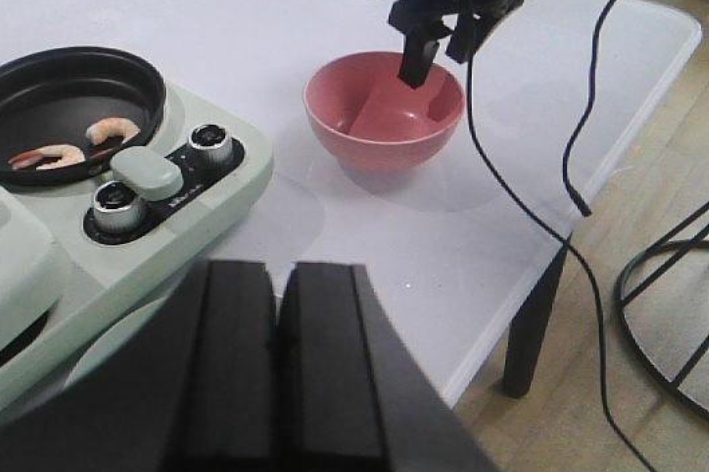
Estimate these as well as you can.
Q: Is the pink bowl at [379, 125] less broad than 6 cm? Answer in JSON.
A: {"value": false}
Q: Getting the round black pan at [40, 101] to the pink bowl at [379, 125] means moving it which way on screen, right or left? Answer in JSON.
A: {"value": "right"}
